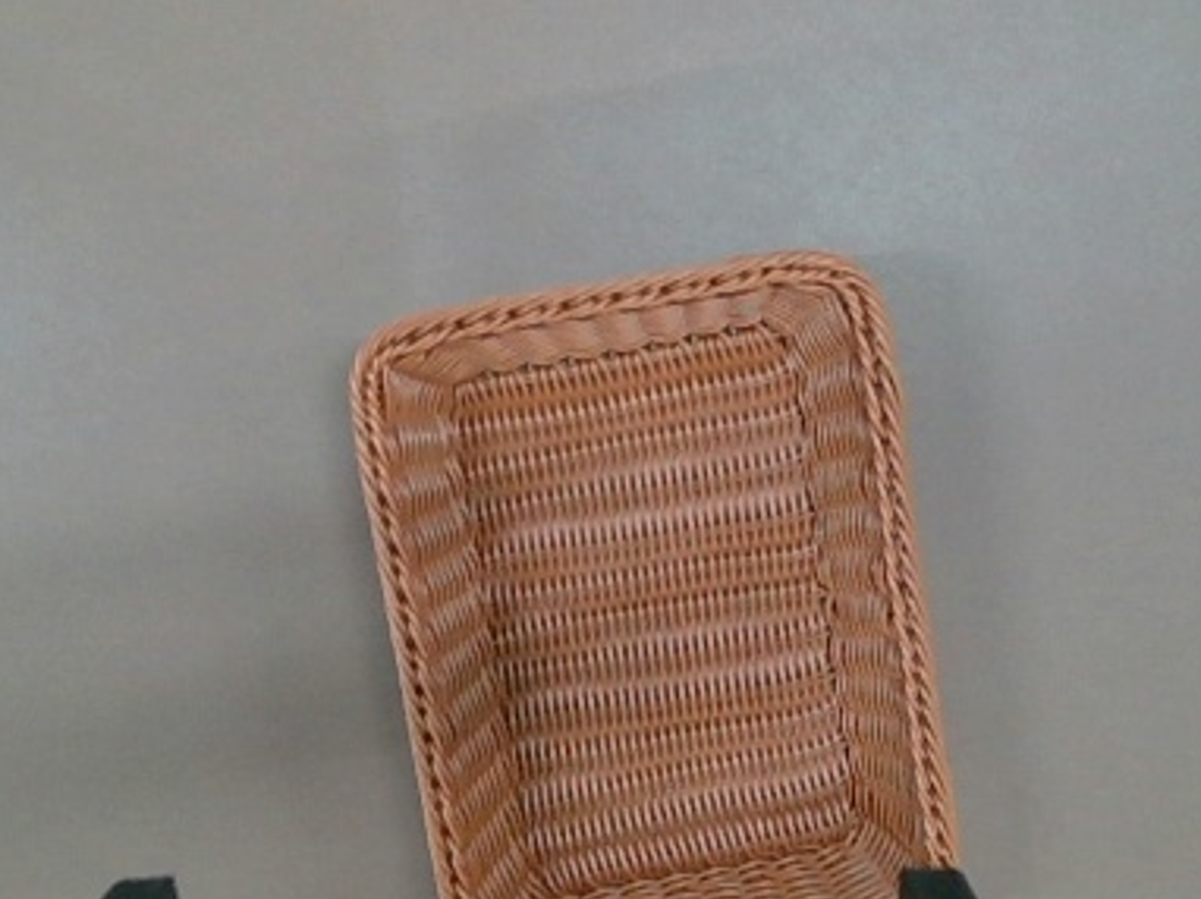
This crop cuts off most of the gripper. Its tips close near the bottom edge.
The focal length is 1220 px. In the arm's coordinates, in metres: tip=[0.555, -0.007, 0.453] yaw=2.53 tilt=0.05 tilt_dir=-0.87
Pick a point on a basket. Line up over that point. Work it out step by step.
Basket: pixel (639, 491)
Going straight down, the gripper lands at: (639, 479)
Error right in the image ≈ 0.000 m
Error up in the image ≈ -0.006 m
Image right, in the arm's axes = (cos(yaw), sin(yaw)) = (cos(2.53), sin(2.53)) = (-0.819, 0.574)
Image up, in the arm's axes = (-sin(yaw), cos(yaw)) = (-0.574, -0.819)
Move = error right · image right + error up · image up = 0.000 · (-0.819, 0.574) + (-0.006) · (-0.574, -0.819) = (0.003, 0.005) m
Goal = tip + move = (0.555, -0.007) + (0.003, 0.005) = (0.558, -0.002) m
Length of the move = √(0.003² + 0.005²) = 0.006 m
Lined up already (within 0.02 m)? 0.006 < 0.02, so yes
